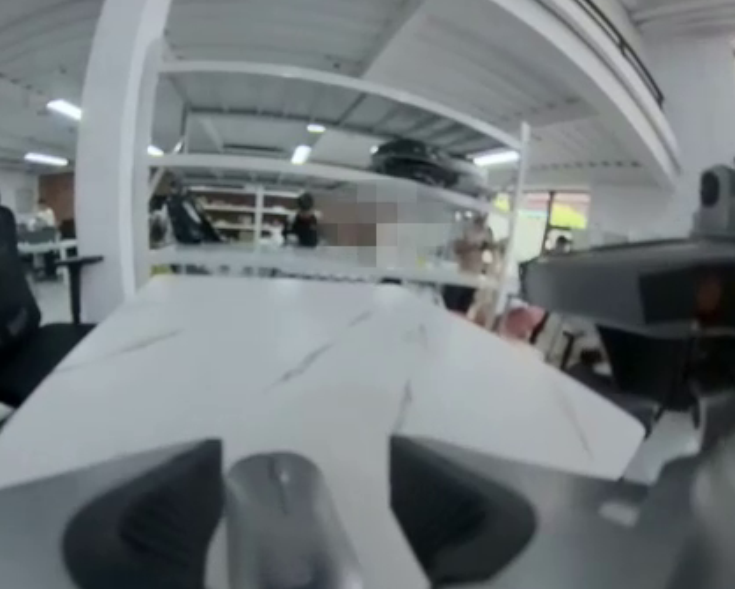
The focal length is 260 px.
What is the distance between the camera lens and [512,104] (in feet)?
8.372

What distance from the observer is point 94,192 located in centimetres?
64.3

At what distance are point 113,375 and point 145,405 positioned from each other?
65 mm

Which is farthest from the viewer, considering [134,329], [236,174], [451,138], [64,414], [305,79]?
[451,138]

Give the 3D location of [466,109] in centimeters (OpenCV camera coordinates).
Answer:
(126.8, -218.3, 287.8)

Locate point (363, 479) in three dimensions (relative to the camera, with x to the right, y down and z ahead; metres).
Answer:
(0.002, 0.127, 0.161)

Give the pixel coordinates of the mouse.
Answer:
[289,547]

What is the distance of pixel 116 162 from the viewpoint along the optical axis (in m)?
0.659

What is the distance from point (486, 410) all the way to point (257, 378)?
9.68 inches

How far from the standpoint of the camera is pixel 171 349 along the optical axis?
247 mm

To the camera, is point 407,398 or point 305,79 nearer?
point 407,398

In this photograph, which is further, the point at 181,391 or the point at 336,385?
the point at 336,385

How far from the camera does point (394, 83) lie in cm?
249.4

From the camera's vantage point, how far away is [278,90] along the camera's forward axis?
1.037 meters

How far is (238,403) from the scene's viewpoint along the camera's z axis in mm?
200

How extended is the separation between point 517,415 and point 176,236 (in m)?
1.595

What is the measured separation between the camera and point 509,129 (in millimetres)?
2943

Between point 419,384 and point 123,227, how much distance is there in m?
1.161
